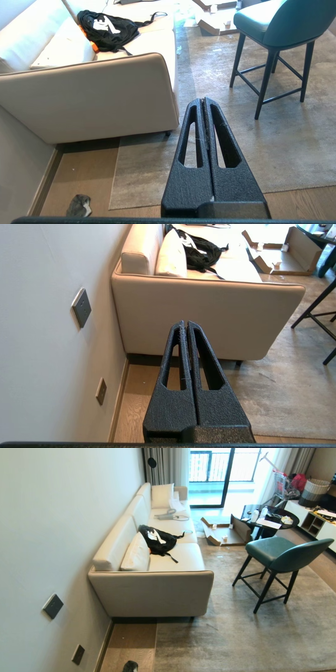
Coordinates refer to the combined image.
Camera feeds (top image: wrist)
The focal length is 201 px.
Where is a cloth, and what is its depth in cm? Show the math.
Pixel: (79, 205)
Edges: (69, 205), (90, 205)
Apparent size = 90 - 69 = 21 px
Real size ≈ 11.1 cm
Depth = focal length * real size / apparent size = 201 * 11.1 / 21 = 106.2 cm
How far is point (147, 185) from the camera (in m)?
1.166
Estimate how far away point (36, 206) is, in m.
1.121
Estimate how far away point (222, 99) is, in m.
1.534
